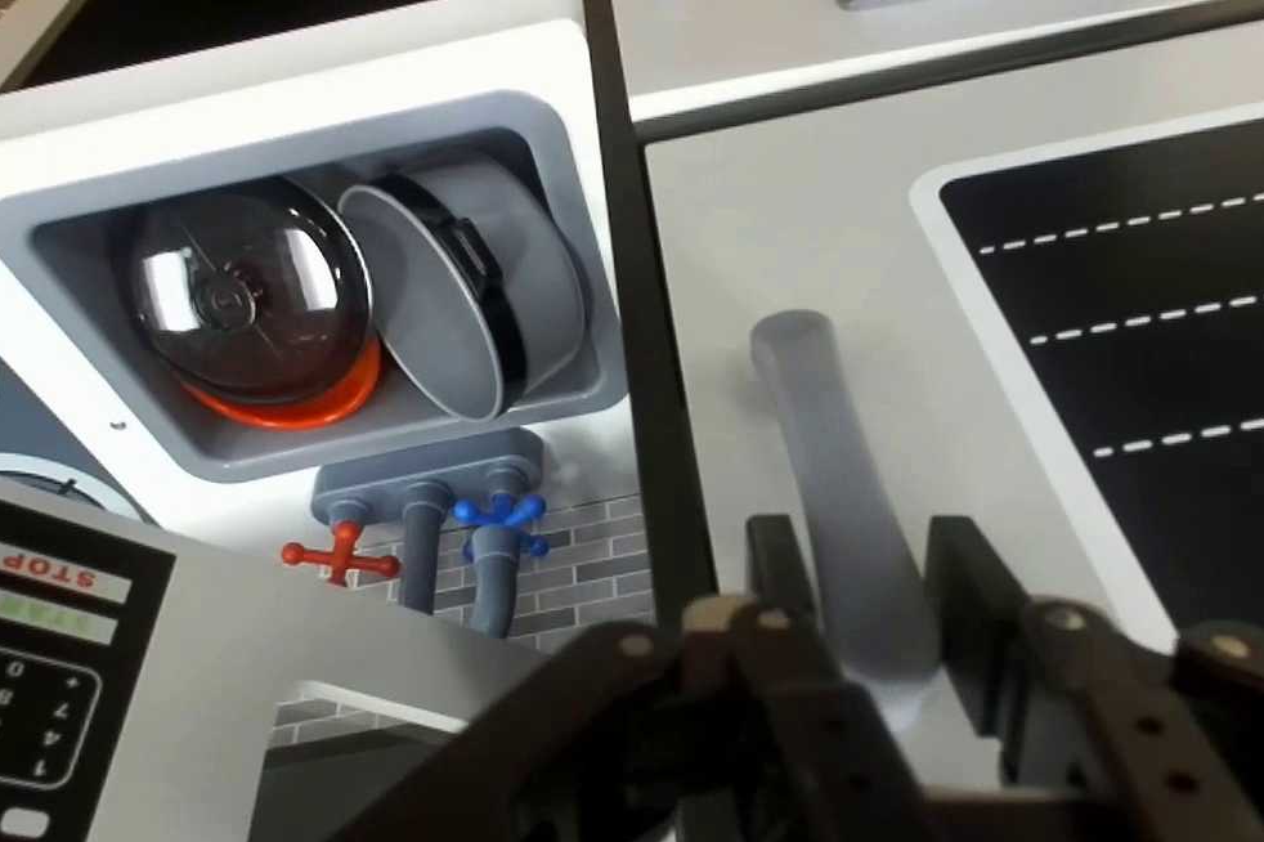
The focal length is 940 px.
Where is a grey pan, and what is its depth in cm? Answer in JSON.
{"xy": [464, 345], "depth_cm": 45.7}
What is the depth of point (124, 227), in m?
0.44
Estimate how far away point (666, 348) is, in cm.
25.1
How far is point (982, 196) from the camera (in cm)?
27.0
